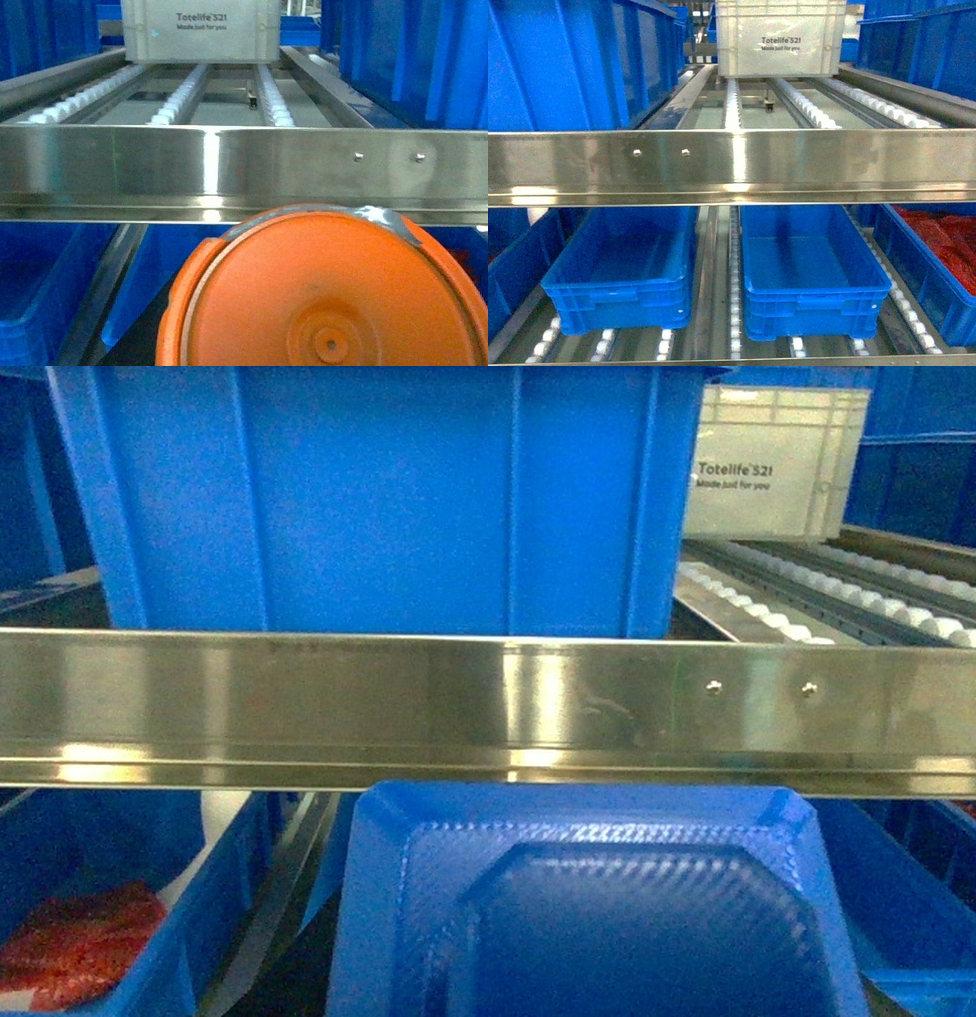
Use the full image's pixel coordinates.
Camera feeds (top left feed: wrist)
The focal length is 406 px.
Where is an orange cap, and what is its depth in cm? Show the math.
Pixel: (331, 318)
Opposite edges: (166, 309), (487, 309)
Span in pixels = 487 - 166 = 321 px
Actual span ~ 5.1 cm
Distance = focal length * actual span / span in pixels = 406 * 5.1 / 321 = 6.5 cm
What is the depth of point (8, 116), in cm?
54.6
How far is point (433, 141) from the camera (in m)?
0.355
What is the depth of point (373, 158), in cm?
36.2
